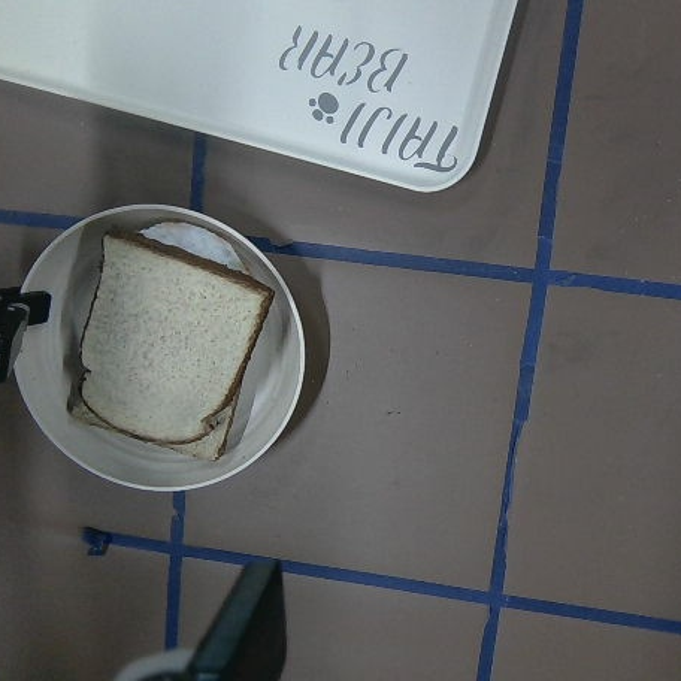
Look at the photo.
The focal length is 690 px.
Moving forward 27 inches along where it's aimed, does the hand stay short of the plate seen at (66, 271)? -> no
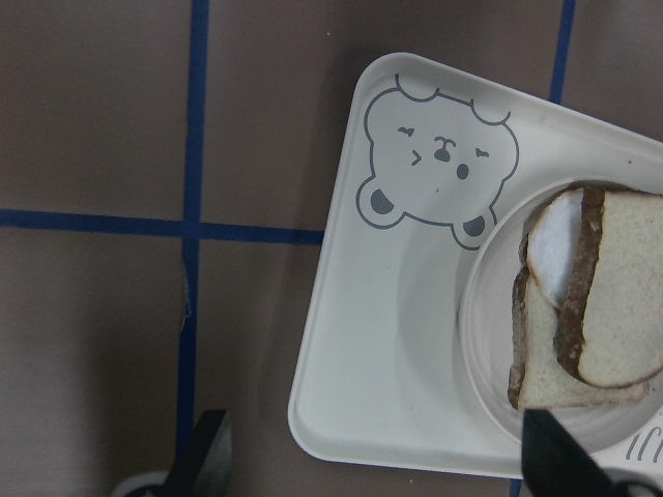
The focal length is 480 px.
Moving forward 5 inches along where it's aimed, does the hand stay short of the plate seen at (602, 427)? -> yes
